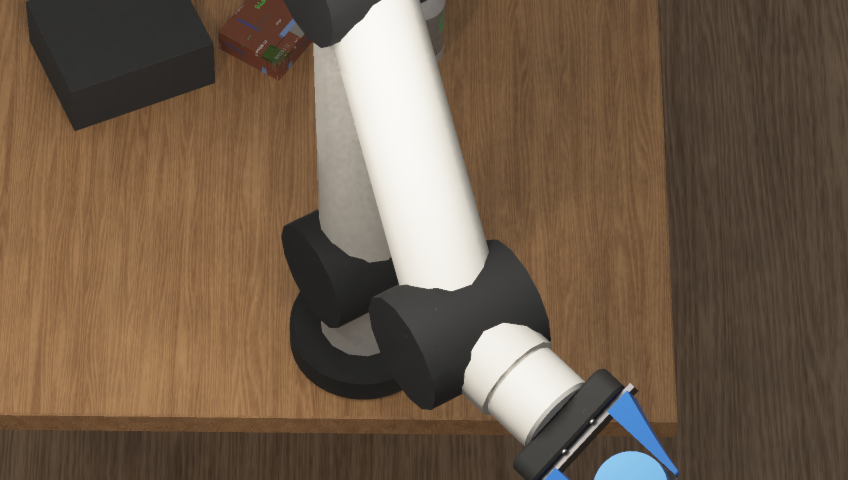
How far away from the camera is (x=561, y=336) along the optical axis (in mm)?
3567

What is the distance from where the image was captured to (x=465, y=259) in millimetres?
3092

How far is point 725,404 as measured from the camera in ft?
14.555

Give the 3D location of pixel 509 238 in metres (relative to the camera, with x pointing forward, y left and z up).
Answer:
(3.631, -0.084, 0.001)

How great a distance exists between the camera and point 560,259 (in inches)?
142.45

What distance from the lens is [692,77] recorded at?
4.718 metres

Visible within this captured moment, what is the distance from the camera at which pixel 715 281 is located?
14.890ft

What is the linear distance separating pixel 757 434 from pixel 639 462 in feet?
4.773

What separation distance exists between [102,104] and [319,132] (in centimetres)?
47.3

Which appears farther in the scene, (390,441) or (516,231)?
(390,441)

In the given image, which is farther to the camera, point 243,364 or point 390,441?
point 390,441

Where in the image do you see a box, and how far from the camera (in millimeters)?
(264,37), 3731 millimeters

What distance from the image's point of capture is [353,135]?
3.231m

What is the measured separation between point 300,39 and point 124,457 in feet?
2.701

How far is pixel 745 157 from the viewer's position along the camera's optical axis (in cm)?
464.7

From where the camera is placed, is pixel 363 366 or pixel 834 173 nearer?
pixel 363 366

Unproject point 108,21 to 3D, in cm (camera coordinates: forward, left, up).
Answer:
(369.2, 31.5, 21.8)

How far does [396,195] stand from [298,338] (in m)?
0.458
